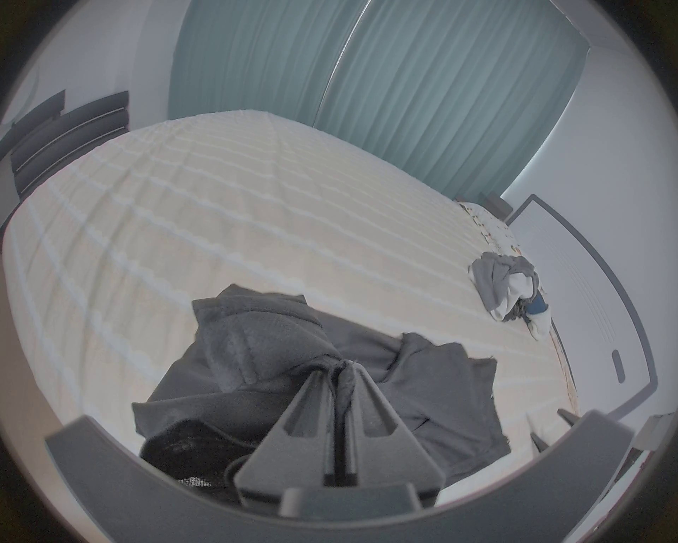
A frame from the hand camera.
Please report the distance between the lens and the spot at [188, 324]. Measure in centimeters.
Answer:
Looks like 14.6 centimeters.
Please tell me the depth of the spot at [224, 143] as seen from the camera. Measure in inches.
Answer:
Looks like 16.1 inches.
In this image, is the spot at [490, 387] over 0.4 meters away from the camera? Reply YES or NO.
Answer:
NO
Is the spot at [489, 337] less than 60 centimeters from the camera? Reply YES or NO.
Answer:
YES
